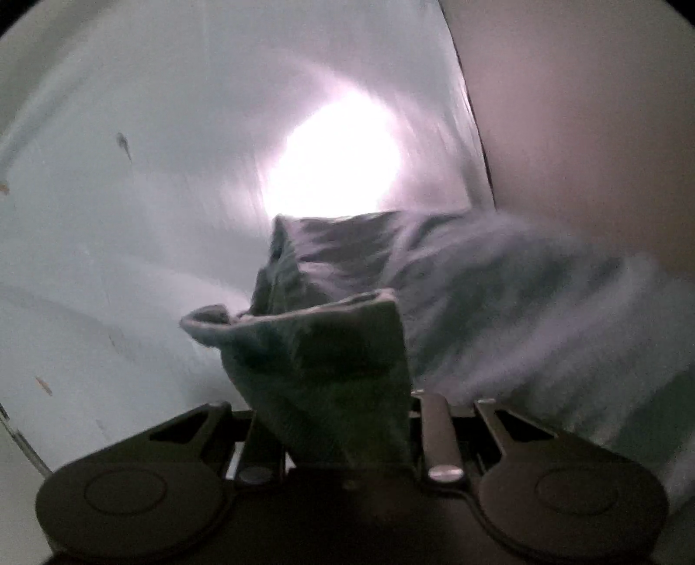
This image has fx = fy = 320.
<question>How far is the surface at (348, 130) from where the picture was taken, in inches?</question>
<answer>I'd say 14.4 in.</answer>
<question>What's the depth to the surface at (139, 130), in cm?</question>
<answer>Roughly 30.7 cm.</answer>
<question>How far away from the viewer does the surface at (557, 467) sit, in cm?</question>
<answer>Roughly 4.9 cm.</answer>
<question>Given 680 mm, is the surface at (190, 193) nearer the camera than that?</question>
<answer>Yes.</answer>
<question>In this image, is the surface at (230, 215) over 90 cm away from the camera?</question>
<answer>No.</answer>
